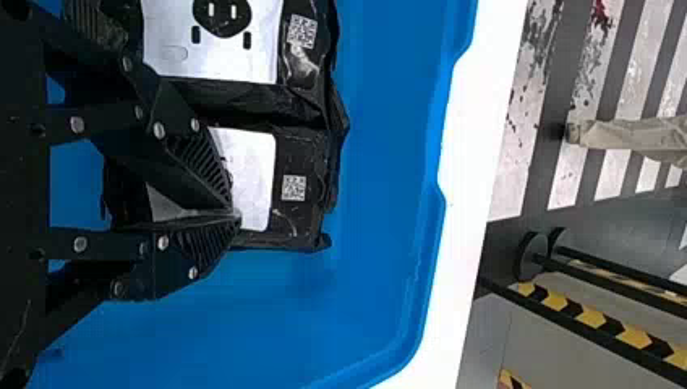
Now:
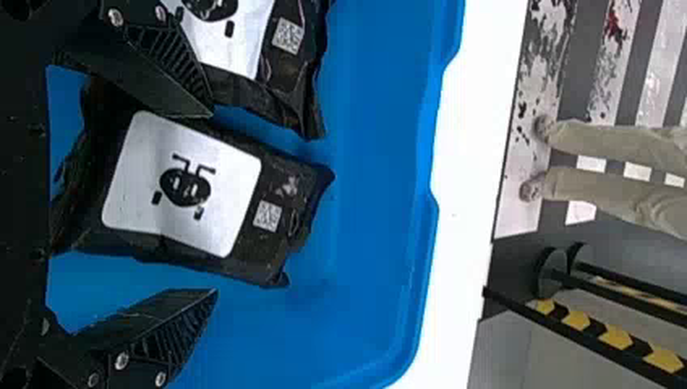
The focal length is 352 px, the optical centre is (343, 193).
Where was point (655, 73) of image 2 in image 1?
[637, 62]
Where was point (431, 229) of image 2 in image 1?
[438, 223]
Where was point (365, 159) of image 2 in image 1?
[371, 152]
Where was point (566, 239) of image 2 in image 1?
[547, 223]
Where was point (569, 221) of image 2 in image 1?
[551, 206]
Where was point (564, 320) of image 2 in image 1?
[544, 301]
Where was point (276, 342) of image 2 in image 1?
[282, 335]
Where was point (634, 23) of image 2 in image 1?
[620, 11]
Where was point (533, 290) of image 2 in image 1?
[516, 274]
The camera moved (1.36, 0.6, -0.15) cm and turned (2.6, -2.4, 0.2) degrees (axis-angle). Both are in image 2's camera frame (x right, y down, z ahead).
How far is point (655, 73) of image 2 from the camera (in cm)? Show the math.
In image 1: (637, 62)
Lens distortion: small
With the camera's turn undone = (637, 62) rotated by (-2.6, 2.4, -0.2) degrees = (657, 74)
Disparity in x = 657 - 655 = 2 px, too small to triangulate
Estimated depth: about 242.1 cm
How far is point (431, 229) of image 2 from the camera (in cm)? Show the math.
In image 1: (438, 223)
Lens distortion: small
With the camera's turn undone = (438, 223) rotated by (-2.6, 2.4, -0.2) degrees = (455, 239)
Disparity in x = 455 - 431 = 24 px
Pixels from centre = 455 - 343 = 112 px
Depth = (focal length * move right - pixels from centre * move ahead) / disparity = (352 * 1.36 - 112 * (-0.15)) / 24 = (478.72 - (-16.8)) / 24 = 495.52 / 24 = 20.6 cm
